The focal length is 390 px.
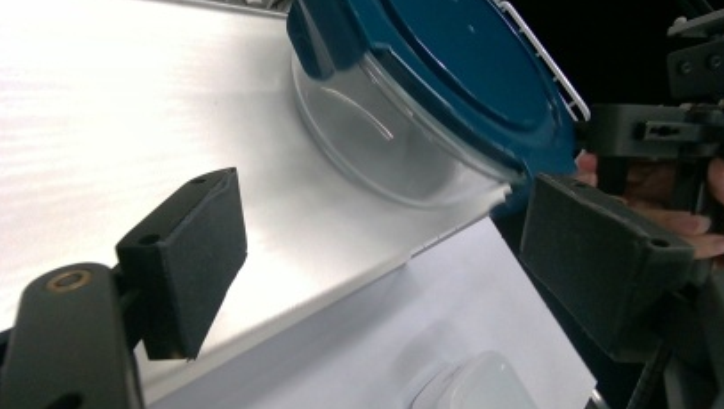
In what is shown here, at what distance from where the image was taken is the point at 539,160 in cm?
16.4

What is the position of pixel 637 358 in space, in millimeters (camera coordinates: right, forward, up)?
(55, 77, -31)

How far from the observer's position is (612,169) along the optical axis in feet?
0.826

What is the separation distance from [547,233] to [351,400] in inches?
12.19

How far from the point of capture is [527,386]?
0.495 meters

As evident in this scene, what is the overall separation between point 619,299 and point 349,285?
0.334 ft

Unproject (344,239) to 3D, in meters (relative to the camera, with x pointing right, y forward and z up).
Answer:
(-0.008, 0.168, -0.015)

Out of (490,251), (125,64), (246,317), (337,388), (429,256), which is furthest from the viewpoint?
(490,251)

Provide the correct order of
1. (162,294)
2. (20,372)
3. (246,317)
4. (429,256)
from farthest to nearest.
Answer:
1. (429,256)
2. (246,317)
3. (162,294)
4. (20,372)

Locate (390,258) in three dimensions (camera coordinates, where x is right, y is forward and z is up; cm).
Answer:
(1.3, 17.7, -2.5)

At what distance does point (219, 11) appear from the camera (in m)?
0.193

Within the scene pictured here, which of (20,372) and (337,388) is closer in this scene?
(20,372)

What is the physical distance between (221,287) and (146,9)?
147mm

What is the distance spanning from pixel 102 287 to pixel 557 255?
95 mm

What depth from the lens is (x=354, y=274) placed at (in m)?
0.162

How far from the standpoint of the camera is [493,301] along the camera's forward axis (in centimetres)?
53.9

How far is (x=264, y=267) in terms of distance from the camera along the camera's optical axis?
5.59 inches

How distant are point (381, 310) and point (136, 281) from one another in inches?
14.42

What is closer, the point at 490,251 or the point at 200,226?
the point at 200,226

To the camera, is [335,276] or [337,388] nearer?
[335,276]

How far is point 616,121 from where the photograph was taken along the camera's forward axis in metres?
0.186

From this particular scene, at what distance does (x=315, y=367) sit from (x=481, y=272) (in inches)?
11.81

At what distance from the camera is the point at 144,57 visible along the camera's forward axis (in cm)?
16.0
